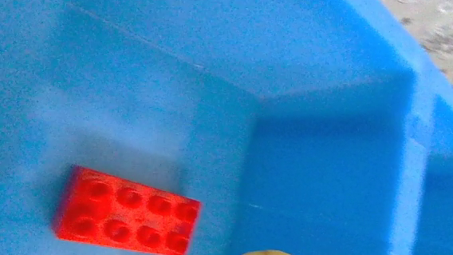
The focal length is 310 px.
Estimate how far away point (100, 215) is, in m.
0.141
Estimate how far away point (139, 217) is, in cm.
15.2
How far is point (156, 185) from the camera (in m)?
0.177
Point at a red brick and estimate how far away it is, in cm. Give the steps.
Position in the image: (128, 211)
Opposite edges: (62, 200), (190, 237)
Size in the image = √((190 - 62)² + (237 - 200)²) = 133 px
True size ≈ 6.5 cm
Distance = focal length × true size / size in the image = 310 × 6.5 / 133 = 15.2 cm
